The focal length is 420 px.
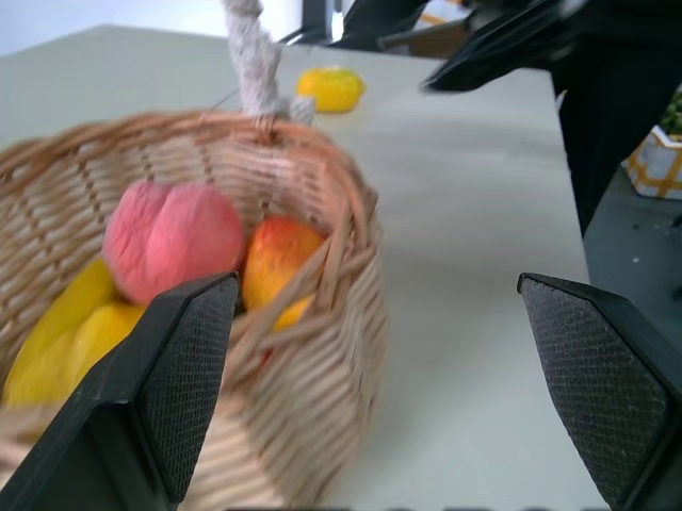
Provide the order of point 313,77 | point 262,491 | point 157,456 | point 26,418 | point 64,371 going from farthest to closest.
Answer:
point 313,77 → point 64,371 → point 262,491 → point 26,418 → point 157,456

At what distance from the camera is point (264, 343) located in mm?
109

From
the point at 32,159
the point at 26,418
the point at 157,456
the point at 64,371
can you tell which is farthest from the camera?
the point at 32,159

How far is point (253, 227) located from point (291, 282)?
14.7 centimetres

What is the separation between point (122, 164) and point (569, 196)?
33.8 cm

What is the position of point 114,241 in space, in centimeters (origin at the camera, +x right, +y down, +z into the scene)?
(-10.0, -0.7, 18.5)

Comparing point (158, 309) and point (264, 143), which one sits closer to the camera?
point (158, 309)

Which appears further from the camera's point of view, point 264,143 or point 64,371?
point 264,143

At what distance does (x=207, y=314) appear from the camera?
83 millimetres

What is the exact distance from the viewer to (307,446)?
0.447 feet

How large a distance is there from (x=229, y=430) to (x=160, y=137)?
0.180m

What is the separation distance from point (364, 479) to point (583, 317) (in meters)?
0.137

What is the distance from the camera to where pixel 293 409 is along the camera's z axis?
0.124 metres

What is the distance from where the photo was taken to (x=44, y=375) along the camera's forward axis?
0.539 feet

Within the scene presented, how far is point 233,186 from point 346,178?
110 millimetres

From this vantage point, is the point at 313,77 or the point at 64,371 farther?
the point at 313,77

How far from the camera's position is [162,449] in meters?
0.063

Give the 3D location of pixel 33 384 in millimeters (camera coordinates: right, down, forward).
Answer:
(-120, 50, 162)

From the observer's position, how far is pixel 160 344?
6.5 centimetres

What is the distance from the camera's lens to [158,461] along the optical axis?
6.3 centimetres

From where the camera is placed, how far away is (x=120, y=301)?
19.8 centimetres

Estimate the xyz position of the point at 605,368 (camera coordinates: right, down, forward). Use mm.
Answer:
(45, 19, 70)

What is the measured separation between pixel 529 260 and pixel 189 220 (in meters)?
0.224
